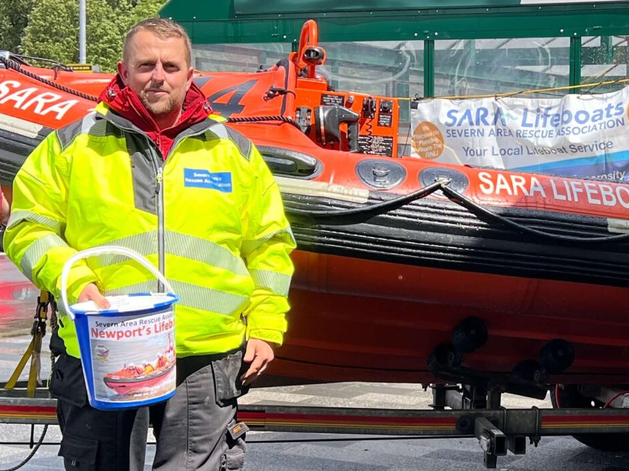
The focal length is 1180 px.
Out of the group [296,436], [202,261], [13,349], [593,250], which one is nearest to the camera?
[202,261]

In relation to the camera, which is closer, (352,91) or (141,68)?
(141,68)

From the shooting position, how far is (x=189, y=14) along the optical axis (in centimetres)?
759

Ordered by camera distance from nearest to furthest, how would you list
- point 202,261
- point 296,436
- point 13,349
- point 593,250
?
point 202,261 < point 593,250 < point 296,436 < point 13,349

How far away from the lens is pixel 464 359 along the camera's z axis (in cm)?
452

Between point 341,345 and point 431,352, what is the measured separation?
0.34 m

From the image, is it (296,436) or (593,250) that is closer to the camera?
(593,250)

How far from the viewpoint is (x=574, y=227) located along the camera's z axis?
4124mm

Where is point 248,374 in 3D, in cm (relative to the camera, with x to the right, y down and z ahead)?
(-18, 39, 341)

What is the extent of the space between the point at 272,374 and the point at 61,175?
5.81 ft

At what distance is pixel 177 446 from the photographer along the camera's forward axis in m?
3.37

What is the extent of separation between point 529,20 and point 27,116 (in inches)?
118

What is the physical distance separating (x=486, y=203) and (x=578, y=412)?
0.89 meters

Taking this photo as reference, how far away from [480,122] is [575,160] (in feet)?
1.89

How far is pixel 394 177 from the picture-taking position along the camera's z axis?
4252 mm

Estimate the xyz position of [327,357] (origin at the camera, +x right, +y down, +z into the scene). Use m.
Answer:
(0.05, 0.47, 4.58)

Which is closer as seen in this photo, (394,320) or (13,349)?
(394,320)

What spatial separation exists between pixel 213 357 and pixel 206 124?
25.7 inches

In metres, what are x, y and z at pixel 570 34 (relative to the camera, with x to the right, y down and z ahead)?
(1.42, -1.12, 6.42)

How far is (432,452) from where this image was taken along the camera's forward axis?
5.87 m

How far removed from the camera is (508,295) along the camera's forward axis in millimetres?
4136

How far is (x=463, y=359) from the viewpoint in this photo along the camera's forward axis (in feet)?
14.8

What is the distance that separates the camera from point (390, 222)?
4.03 metres
